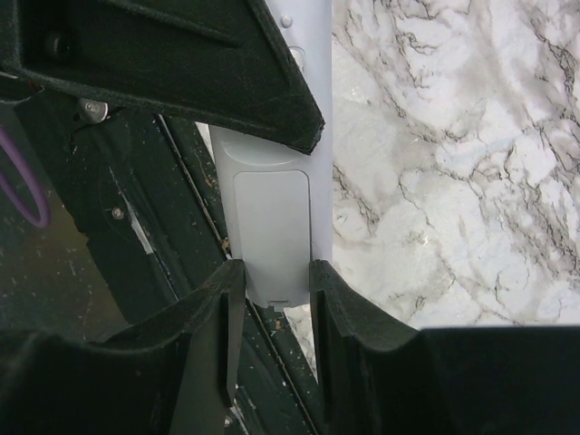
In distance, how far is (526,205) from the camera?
1.013 feet

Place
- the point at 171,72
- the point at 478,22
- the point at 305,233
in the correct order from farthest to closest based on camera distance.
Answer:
1. the point at 478,22
2. the point at 305,233
3. the point at 171,72

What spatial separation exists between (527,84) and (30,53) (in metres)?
0.34

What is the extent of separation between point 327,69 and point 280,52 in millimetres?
24

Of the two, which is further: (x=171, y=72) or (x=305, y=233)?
(x=305, y=233)

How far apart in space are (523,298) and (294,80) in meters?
0.32

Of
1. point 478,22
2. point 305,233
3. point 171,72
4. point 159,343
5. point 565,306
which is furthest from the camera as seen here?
point 565,306

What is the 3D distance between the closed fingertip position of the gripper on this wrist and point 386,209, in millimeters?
197

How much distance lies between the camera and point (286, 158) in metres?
0.12

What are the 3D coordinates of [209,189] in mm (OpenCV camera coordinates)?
(-79, -28, 340)

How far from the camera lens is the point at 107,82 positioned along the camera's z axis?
0.09 metres

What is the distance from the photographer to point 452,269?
1.062 ft

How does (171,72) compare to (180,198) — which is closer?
(171,72)

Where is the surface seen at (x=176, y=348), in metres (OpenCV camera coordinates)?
(-0.020, 0.023, 0.062)

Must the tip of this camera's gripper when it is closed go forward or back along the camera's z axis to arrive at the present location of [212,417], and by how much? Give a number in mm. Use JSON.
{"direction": "back", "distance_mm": 66}

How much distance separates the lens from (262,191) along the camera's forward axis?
0.13m

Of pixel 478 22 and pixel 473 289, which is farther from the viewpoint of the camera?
pixel 473 289

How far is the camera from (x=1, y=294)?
371mm

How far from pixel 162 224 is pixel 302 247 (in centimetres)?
24.2

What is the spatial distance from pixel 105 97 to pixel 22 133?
0.33 metres

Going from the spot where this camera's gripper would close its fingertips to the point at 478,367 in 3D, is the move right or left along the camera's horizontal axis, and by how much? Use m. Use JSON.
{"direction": "right", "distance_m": 0.023}

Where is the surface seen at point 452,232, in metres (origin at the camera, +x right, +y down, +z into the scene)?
(0.144, 0.012, 0.319)

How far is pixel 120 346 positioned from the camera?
62mm

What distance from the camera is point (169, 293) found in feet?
1.16

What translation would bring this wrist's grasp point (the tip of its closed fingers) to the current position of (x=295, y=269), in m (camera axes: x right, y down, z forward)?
(0.007, 0.001, -0.005)

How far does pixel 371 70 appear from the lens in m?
0.30
